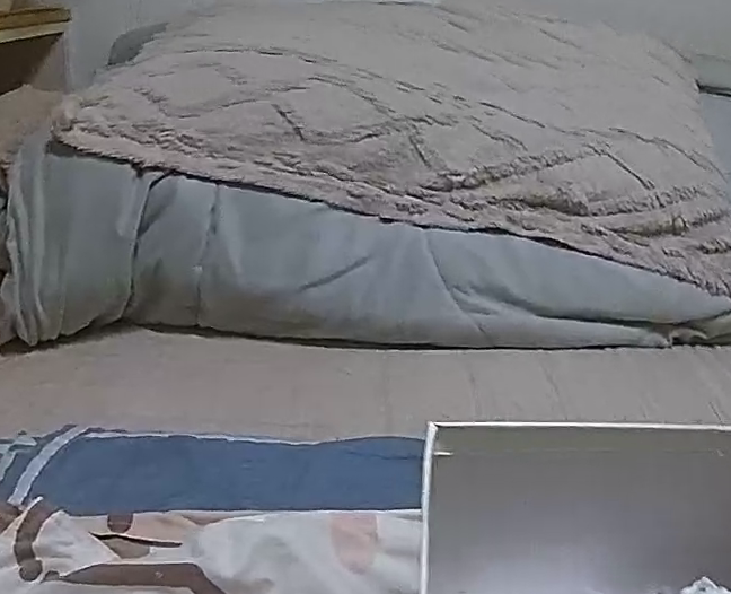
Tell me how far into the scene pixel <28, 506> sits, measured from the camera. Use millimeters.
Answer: Somewhere near 343 mm.
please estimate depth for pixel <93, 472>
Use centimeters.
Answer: The depth is 40.4 cm.
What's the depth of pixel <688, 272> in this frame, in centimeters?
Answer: Somewhere near 62.5 cm.
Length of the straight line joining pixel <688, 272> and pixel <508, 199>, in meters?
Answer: Around 0.188 m, point to point.
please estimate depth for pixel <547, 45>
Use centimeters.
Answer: Approximately 81.7 cm.
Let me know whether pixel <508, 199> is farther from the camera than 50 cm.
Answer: yes
